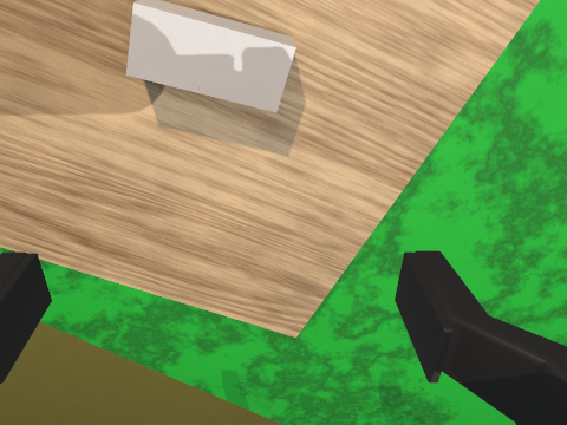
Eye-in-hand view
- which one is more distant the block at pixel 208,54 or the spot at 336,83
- The spot at 336,83.
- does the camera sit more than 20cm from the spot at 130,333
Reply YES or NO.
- YES.
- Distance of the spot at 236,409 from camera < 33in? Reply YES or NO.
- NO.
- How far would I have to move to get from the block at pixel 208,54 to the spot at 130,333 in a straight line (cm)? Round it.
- 23cm.
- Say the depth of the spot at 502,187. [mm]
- 285mm.
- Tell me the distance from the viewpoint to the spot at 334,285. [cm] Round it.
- 32cm.
